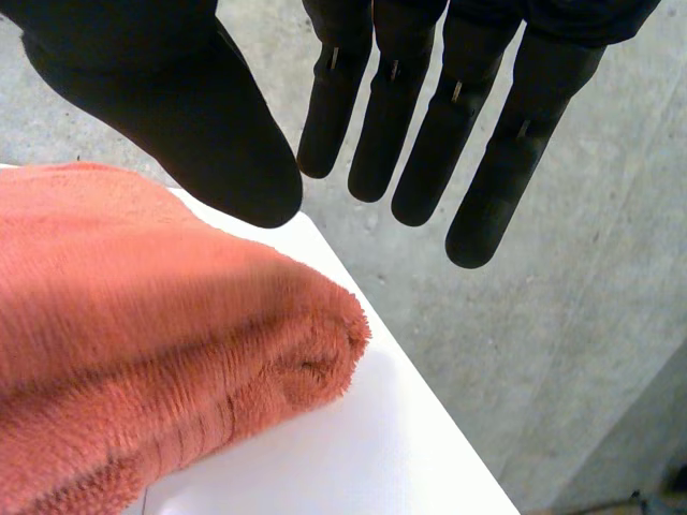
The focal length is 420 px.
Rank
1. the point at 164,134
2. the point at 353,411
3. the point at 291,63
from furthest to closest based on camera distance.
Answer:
1. the point at 291,63
2. the point at 353,411
3. the point at 164,134

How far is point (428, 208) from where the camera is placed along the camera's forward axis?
0.564 feet

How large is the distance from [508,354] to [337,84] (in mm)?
721

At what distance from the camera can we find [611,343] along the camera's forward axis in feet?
2.692

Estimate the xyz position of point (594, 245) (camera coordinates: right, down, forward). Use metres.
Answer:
(0.429, -0.015, 0.708)

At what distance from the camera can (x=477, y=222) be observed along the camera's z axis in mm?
141

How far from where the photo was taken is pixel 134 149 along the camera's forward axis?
470 mm

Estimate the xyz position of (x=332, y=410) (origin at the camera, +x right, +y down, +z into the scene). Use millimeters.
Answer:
(-3, 67, 181)

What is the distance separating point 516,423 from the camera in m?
0.837

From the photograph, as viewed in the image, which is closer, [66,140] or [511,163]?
[511,163]

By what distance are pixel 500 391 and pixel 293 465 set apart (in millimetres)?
735

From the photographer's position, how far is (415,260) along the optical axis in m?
0.624

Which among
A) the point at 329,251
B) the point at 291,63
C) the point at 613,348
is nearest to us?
the point at 329,251

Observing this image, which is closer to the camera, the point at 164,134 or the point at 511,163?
the point at 164,134

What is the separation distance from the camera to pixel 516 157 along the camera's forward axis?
132mm

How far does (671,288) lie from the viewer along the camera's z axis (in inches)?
31.68

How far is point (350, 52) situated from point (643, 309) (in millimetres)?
903

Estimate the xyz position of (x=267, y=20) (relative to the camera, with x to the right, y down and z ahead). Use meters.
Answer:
(-0.078, -0.253, 0.456)

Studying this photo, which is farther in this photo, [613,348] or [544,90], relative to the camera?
[613,348]

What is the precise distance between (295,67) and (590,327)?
0.700m

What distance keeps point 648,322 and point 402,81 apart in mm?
922

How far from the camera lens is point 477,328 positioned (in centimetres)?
70.9

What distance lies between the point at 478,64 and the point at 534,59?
0.072 feet
